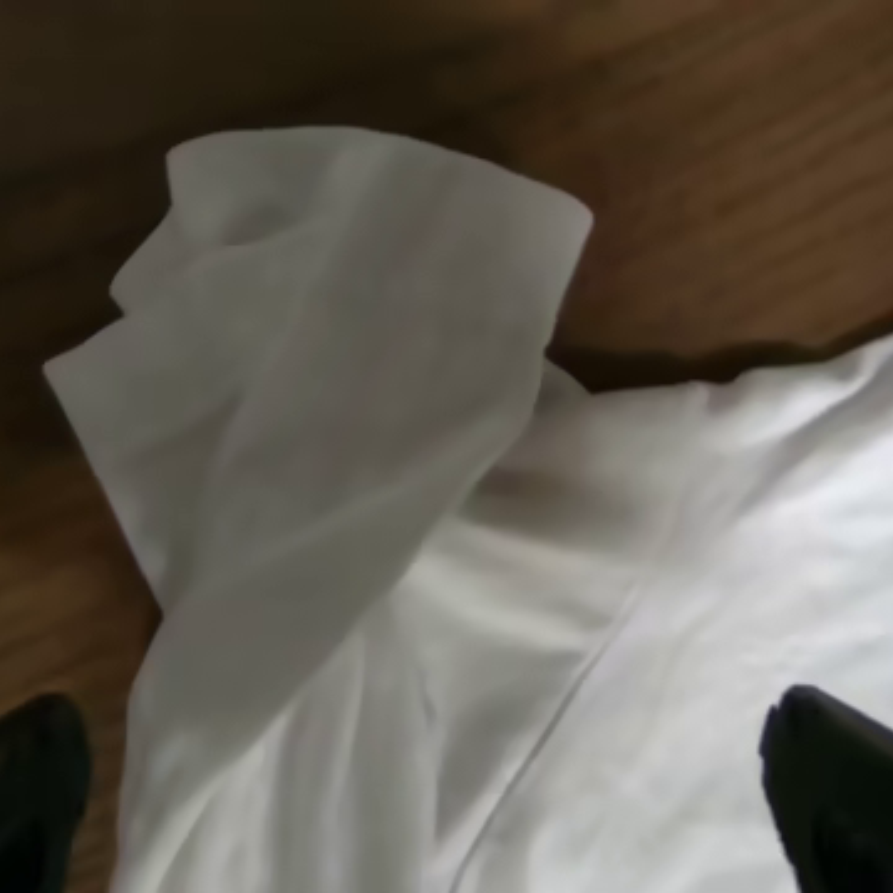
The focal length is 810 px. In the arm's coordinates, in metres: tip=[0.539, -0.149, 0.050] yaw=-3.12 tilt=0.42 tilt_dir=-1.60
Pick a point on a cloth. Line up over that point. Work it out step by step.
Cloth: pixel (507, 579)
Going straight down, the gripper lands at: (415, 620)
Gap right in the image ≈ 0.017 m
Gap up in the image ≈ 0.008 m
Image right, in the arm's axes = (cos(yaw), sin(yaw)) = (cos(-3.12), sin(-3.12)) = (-1.000, -0.022)
Image up, in the arm's axes = (-sin(yaw), cos(yaw)) = (0.022, -1.000)
Move = gap right · image right + gap up · image up = 0.017 · (-1.000, -0.022) + 0.008 · (0.022, -1.000) = (-0.017, -0.008) m
New position = tip + move = (0.539, -0.149) + (-0.017, -0.008) = (0.522, -0.157) m
Distance to move = √((-0.017)² + (-0.008)²) = 0.019 m
Lined up already (within 0.02 m)? 0.019 < 0.02, so yes
